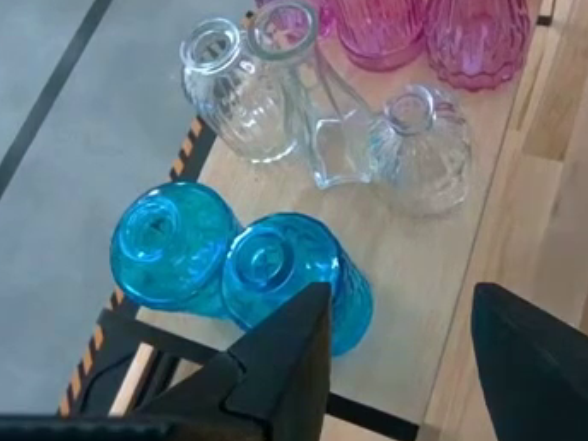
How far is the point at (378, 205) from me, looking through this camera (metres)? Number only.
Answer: 0.352
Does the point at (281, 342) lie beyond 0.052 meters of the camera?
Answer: yes
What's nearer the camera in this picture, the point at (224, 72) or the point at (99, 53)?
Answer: point at (224, 72)
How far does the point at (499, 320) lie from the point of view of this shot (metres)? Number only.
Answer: 0.087
